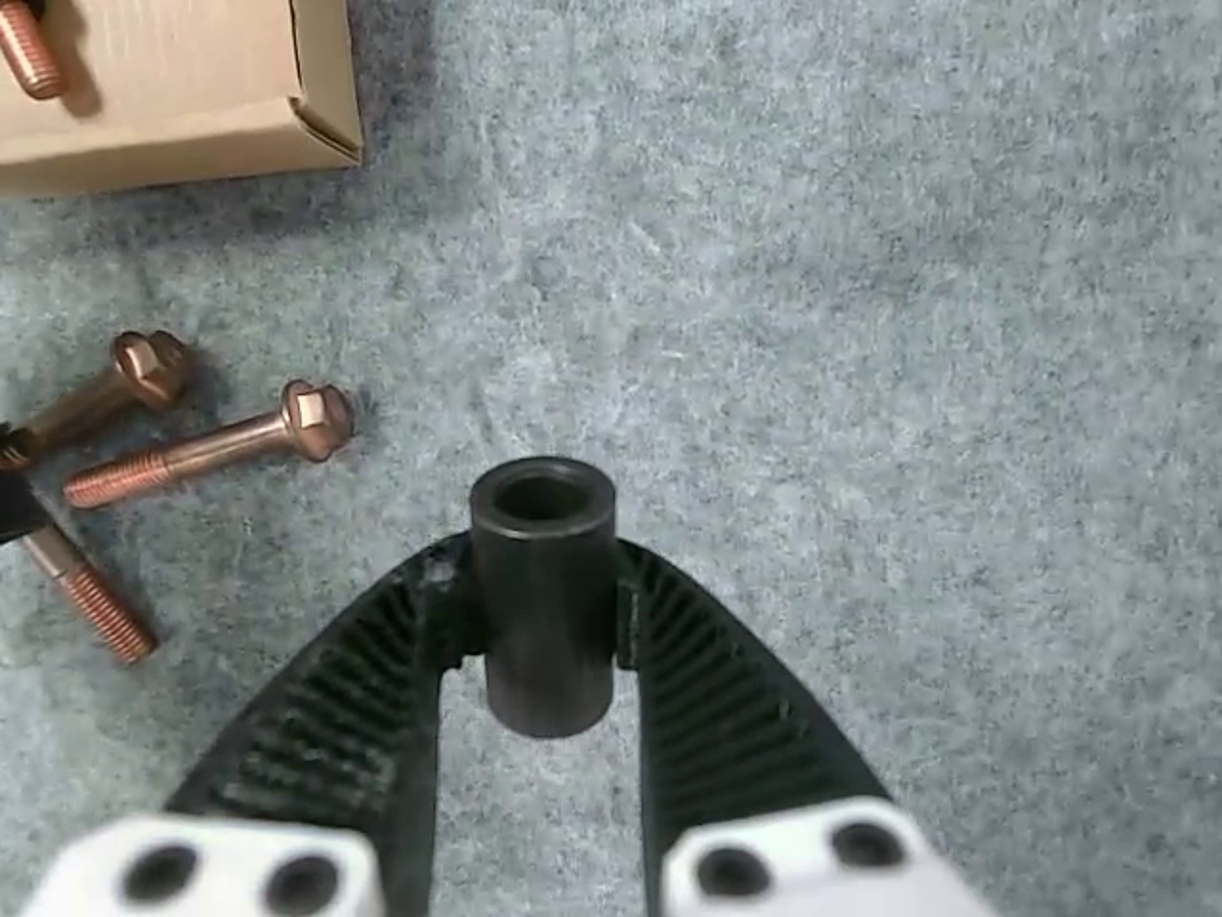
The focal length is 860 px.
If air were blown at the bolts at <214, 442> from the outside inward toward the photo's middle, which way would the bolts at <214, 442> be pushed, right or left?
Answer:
right
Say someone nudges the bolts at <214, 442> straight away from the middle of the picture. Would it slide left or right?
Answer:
left
